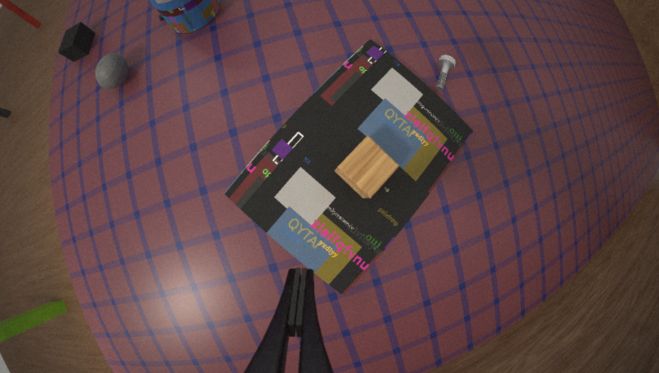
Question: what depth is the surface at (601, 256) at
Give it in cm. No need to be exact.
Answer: Close to 31 cm.

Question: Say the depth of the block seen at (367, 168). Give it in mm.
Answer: Estimated at 187 mm.

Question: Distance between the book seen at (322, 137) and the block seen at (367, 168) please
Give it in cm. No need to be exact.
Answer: I get 5 cm.

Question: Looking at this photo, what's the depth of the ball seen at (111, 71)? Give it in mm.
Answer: Somewhere near 188 mm.

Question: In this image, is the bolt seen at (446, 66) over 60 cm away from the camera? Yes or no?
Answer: No

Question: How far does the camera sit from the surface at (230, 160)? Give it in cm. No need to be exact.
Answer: Roughly 23 cm.

